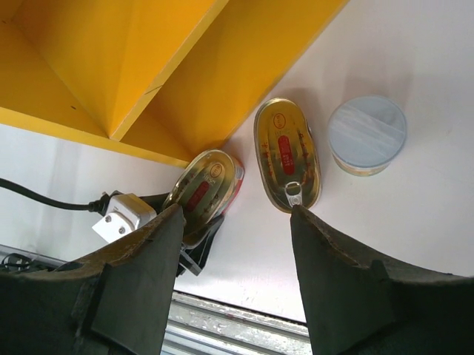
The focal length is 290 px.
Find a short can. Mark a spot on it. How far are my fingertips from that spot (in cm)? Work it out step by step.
Where the fingertips would meet: at (235, 210), depth ≈ 14.9 cm
Short can: at (367, 134), depth ≈ 28.2 cm
Ahead = object depth − fingertip depth = 28.2 − 14.9 = 13.3 cm
Right of the fingertips ≈ 12.8 cm
Down from the fingertips ≈ -5.8 cm
Distance = √(ahead² + right² + down²) = √(13.3² + 12.8² + (-5.8)²) = 19.3 cm
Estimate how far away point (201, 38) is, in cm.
45.8
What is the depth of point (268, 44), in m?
0.416
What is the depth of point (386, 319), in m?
0.058
